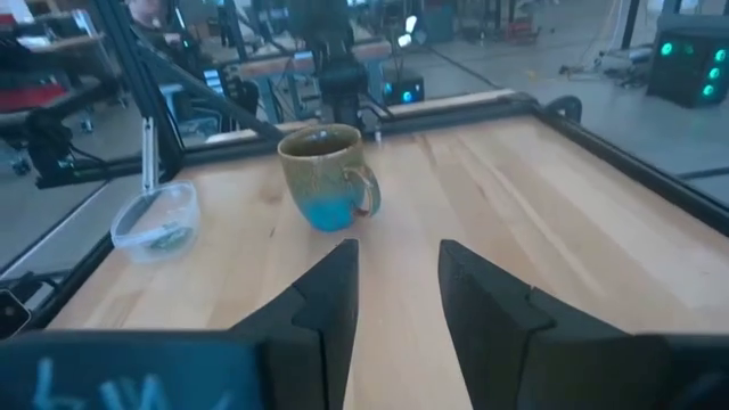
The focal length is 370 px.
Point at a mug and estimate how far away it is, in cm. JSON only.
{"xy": [330, 177], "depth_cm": 41.1}
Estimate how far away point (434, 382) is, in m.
0.280
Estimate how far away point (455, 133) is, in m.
0.705
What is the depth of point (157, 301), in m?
0.402
